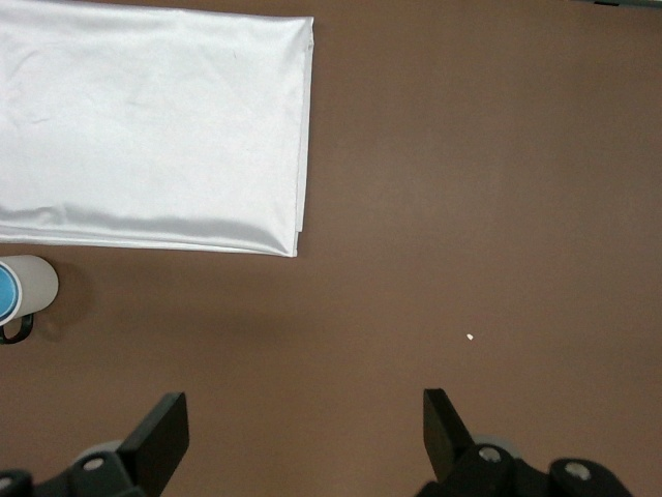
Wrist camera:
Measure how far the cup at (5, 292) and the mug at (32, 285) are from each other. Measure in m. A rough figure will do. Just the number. 0.04
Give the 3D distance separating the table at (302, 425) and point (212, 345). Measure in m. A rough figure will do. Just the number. 0.19
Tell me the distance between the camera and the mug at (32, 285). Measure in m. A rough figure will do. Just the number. 0.55
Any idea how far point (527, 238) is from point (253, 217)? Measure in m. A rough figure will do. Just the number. 0.42
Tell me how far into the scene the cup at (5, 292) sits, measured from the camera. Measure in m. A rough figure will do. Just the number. 0.51
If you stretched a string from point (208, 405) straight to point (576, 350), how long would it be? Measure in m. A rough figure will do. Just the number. 0.58
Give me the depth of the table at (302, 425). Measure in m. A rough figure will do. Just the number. 0.62
